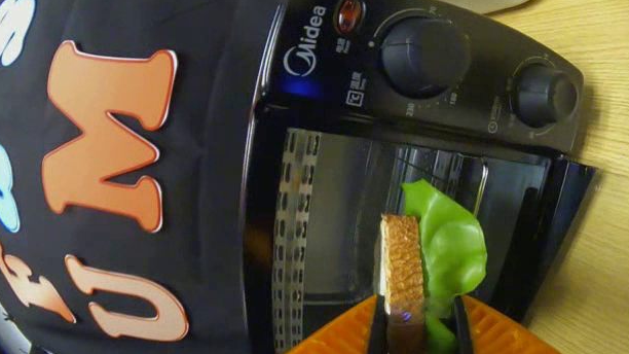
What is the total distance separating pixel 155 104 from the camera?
0.547 metres

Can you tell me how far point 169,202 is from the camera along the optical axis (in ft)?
1.989

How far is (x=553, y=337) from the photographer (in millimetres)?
168

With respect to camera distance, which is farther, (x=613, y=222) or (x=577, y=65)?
(x=577, y=65)

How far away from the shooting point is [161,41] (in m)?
0.514

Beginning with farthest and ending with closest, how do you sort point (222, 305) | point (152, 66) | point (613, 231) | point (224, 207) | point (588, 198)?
1. point (222, 305)
2. point (224, 207)
3. point (152, 66)
4. point (588, 198)
5. point (613, 231)

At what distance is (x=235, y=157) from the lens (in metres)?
0.596

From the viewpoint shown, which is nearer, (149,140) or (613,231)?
(613,231)

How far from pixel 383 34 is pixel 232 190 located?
0.539 m

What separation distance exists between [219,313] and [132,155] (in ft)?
1.406

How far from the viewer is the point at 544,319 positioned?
0.595 feet

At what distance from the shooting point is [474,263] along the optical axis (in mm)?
137

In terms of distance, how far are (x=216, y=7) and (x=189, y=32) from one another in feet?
0.217

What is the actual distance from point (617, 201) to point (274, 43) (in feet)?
0.682

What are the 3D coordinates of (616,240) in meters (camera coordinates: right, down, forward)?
(0.174, 0.048, 0.137)

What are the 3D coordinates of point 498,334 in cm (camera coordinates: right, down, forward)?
(6.0, 6.7, 9.5)

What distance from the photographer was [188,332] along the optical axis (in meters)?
0.716

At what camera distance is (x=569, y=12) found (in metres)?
0.176

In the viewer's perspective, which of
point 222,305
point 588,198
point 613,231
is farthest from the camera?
point 222,305

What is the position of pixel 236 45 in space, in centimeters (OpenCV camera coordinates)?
(-14.8, -25.0, 53.4)

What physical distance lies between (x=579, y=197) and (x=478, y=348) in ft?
0.406

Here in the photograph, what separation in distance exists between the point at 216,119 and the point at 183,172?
0.125 meters

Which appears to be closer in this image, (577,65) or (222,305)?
(577,65)
